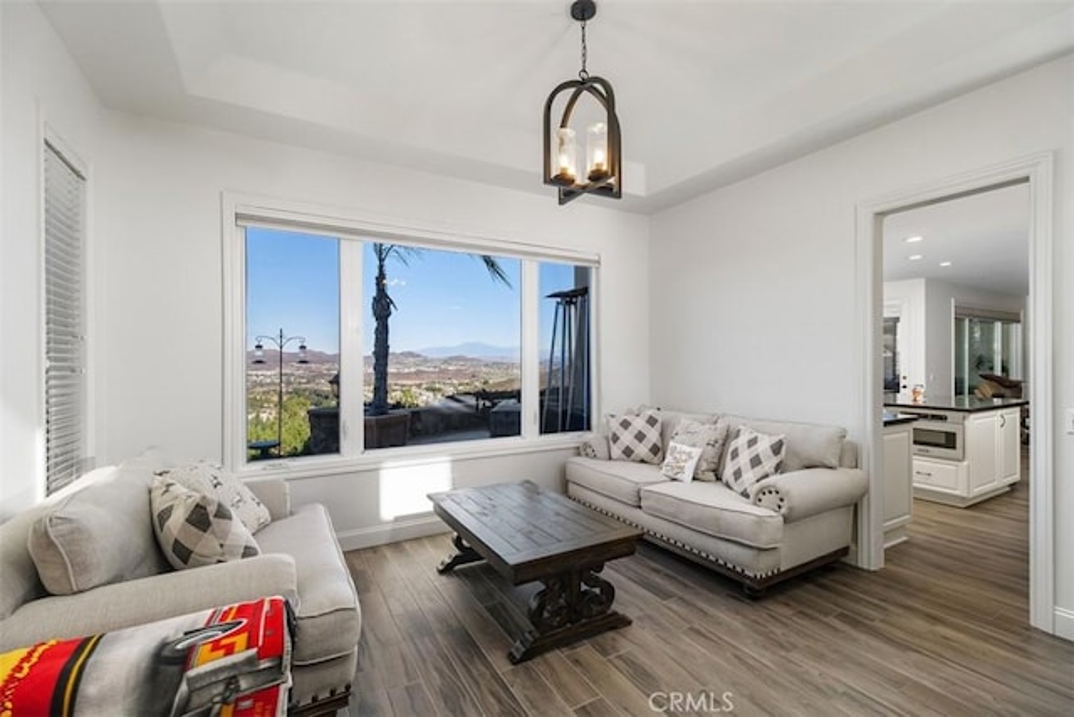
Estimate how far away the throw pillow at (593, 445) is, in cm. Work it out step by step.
Edges: (577, 446), (609, 446)
Physical size ~ 28.2 cm
Apparent size = 609 - 577 = 32 px
Focal length ~ 470 px
Depth = focal length * physical size / apparent size = 470 * 28.2 / 32 = 414.2 cm
